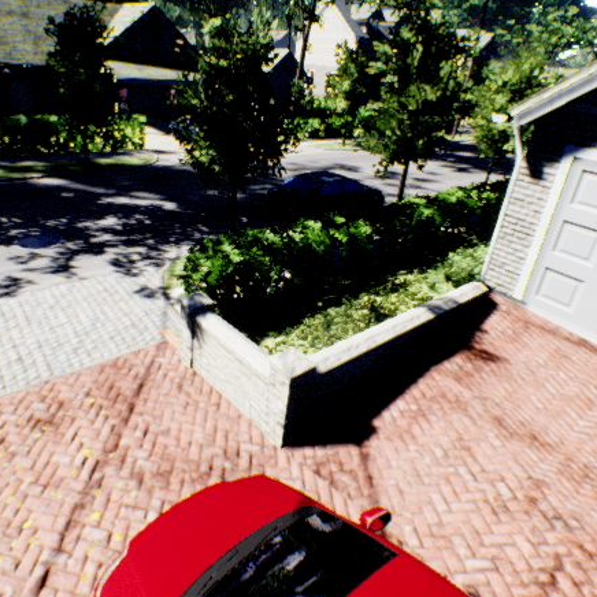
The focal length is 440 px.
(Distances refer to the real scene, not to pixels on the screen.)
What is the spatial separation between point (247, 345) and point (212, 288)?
2332 mm

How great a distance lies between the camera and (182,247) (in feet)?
41.5

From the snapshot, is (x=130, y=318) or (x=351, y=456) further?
(x=130, y=318)

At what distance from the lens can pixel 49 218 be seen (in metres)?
13.3

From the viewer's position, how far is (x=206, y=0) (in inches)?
372

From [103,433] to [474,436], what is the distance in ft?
16.8

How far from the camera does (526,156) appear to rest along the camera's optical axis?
802cm

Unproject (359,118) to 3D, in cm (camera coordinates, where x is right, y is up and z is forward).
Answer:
(467, 1406, 3285)

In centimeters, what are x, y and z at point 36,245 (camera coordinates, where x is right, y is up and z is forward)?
(-730, 149, 1161)

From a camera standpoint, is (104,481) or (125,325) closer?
(104,481)

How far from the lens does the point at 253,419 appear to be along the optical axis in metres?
6.74

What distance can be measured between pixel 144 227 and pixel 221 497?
11.0m

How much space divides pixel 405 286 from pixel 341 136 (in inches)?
968

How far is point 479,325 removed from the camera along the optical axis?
8637mm

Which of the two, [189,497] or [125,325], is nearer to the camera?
[189,497]

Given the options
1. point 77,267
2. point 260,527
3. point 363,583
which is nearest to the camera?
point 363,583

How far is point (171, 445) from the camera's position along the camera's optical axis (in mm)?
6258

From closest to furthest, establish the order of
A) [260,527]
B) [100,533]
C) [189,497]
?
[260,527]
[189,497]
[100,533]

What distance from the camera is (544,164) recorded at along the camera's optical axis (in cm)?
785

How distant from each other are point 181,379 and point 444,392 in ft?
14.0

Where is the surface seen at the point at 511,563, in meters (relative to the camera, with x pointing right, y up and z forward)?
(2.03, -2.51, 4.75)

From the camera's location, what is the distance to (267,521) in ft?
12.9

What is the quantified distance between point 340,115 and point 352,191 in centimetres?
1538
